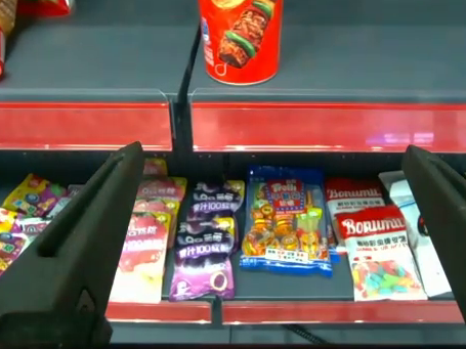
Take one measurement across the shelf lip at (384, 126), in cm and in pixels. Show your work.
Real size ≈ 3.9 cm
Opposite edges: (384, 152), (385, 103)
Size in pixels = √((385 − 384)² + (152 − 103)²) = 49 px
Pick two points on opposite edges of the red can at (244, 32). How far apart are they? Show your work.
Real size ≈ 6.1 cm
Opposite edges: (203, 32), (280, 32)
Size in pixels = 280 − 203 = 77 px
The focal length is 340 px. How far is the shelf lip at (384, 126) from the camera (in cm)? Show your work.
Distance = focal length × real size ÷ size in pixels = 340 × 3.9 ÷ 49 = 27.1 cm
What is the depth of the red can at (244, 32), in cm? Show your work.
Distance = focal length × real size ÷ size in pixels = 340 × 6.1 ÷ 77 = 26.9 cm
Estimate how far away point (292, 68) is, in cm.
30.1
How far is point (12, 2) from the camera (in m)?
0.34
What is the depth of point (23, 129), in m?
0.28
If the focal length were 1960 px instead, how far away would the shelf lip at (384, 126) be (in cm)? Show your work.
Distance = focal length × real size ÷ size in pixels = 1960 × 3.9 ÷ 49 = 156.0 cm
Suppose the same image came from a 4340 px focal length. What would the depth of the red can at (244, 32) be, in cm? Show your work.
Distance = focal length × real size ÷ size in pixels = 4340 × 6.1 ÷ 77 = 343.8 cm
